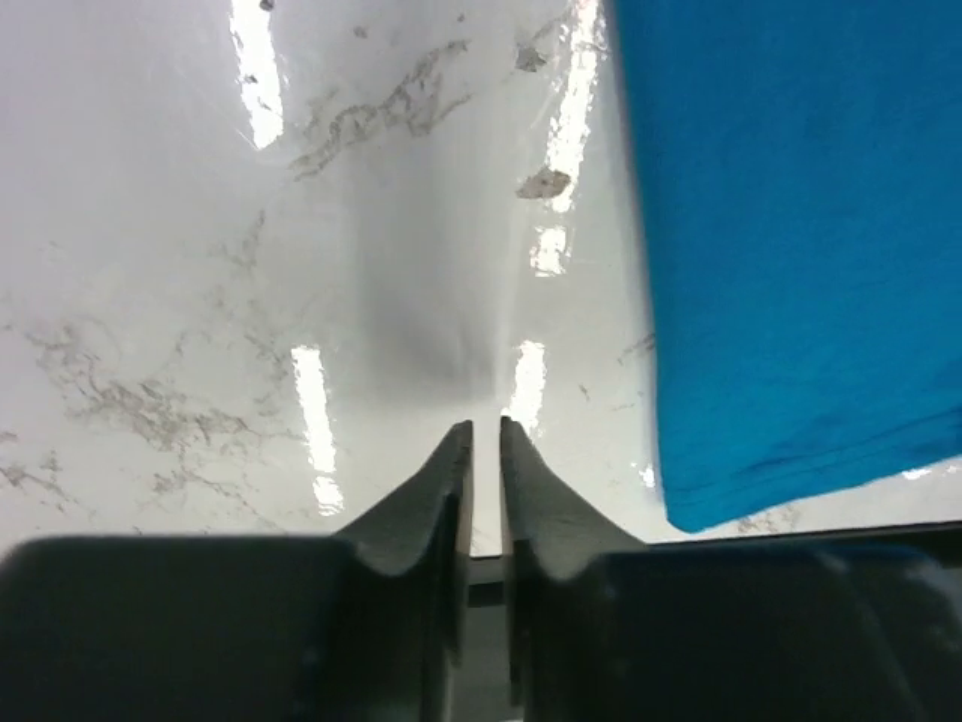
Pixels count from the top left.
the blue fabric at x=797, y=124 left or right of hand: right
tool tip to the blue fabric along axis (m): 0.032
